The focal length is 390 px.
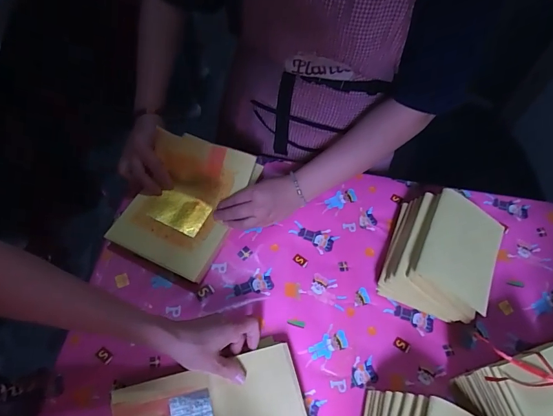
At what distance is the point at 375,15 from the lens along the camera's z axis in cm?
47.5

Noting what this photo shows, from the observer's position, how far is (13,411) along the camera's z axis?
1.441ft

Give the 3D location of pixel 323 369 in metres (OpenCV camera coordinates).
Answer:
(0.066, 0.227, 0.552)

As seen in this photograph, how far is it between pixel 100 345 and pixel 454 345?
509 mm

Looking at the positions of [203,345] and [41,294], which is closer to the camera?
[41,294]

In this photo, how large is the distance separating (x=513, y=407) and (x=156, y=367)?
442 millimetres

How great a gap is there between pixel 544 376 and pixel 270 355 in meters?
0.323

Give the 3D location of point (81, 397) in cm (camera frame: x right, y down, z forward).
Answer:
(-25.5, 24.8, 51.3)

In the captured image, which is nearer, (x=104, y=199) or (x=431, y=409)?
(x=431, y=409)

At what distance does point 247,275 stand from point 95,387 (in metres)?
0.251

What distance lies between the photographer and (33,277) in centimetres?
36.6

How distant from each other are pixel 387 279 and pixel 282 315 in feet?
0.535

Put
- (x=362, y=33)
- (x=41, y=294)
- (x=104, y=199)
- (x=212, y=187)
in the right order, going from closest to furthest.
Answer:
(x=41, y=294) < (x=362, y=33) < (x=212, y=187) < (x=104, y=199)

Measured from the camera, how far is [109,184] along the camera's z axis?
1.404 metres

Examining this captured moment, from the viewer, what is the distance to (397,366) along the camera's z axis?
1.830 ft

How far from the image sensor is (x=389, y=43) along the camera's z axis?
50.2 cm

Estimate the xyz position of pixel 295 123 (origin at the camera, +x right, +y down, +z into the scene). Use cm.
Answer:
(3.1, -13.8, 63.8)

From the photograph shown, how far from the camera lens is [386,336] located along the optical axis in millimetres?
578

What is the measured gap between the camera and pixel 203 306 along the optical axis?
1.924 feet

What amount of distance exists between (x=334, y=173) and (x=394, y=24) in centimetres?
21.6

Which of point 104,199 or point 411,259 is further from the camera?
point 104,199

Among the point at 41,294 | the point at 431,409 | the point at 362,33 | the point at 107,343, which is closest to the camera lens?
the point at 41,294

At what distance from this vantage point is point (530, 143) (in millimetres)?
1286
